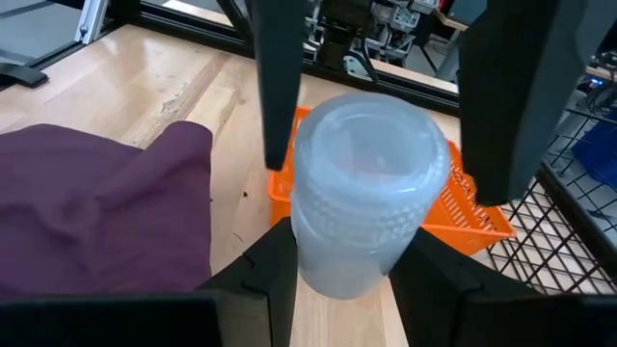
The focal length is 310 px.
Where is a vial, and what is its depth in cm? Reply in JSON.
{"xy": [366, 201], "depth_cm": 6.1}
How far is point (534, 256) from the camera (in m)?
0.36
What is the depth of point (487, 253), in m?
0.34
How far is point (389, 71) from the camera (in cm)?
67.7
